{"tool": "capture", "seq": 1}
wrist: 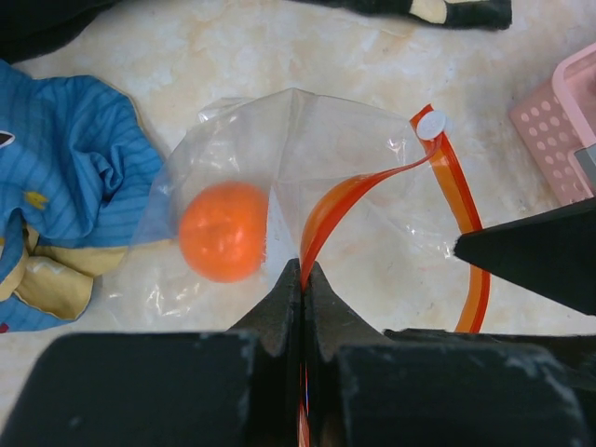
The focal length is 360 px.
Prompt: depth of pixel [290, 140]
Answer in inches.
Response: 13.5 inches

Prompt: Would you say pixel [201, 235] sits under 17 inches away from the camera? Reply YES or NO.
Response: YES

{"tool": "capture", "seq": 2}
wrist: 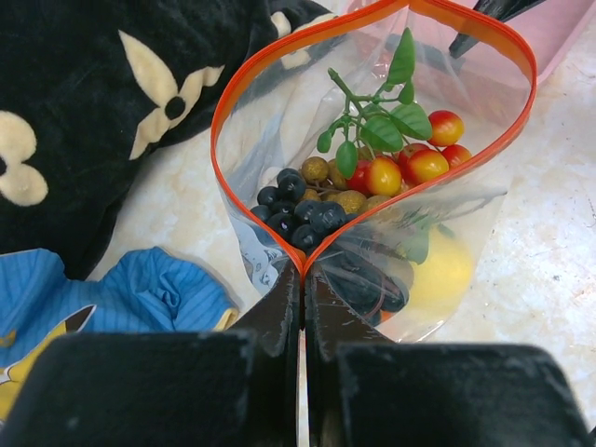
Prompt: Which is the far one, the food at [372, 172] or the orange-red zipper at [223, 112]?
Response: the food

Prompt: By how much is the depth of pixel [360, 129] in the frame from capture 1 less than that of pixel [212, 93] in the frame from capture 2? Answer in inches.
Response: 4.7 inches

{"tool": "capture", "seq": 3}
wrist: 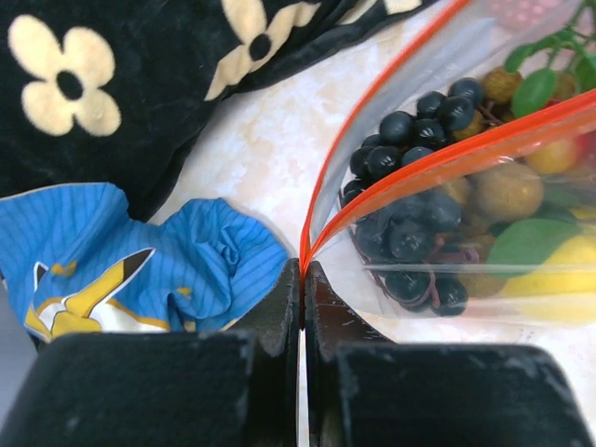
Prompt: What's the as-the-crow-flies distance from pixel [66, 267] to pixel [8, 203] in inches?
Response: 4.3 inches

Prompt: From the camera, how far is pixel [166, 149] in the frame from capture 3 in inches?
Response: 16.1 inches

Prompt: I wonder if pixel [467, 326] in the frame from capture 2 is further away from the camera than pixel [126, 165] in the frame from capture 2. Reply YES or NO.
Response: NO

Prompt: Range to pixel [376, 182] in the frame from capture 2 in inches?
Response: 8.8 inches

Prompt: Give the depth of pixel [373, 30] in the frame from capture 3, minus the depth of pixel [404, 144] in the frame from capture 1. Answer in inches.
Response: 2.5 inches

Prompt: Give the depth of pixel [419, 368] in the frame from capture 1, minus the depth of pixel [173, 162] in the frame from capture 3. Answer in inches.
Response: -16.6 inches

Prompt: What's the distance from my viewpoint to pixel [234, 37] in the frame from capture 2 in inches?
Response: 17.1 inches

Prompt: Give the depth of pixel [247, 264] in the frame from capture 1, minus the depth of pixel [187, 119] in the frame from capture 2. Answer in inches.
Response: -7.3 inches

